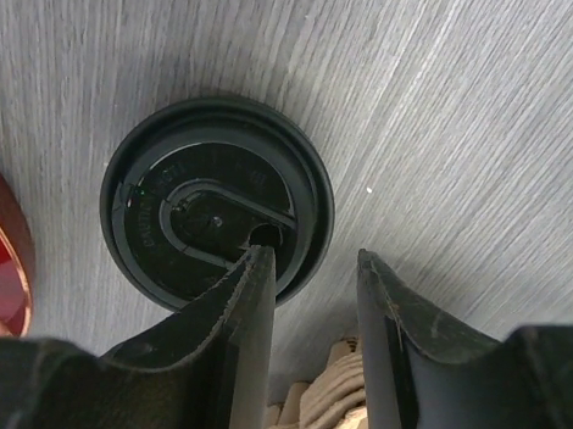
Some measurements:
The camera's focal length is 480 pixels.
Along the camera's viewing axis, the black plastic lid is 14.9 cm out.
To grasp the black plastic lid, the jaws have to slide left.
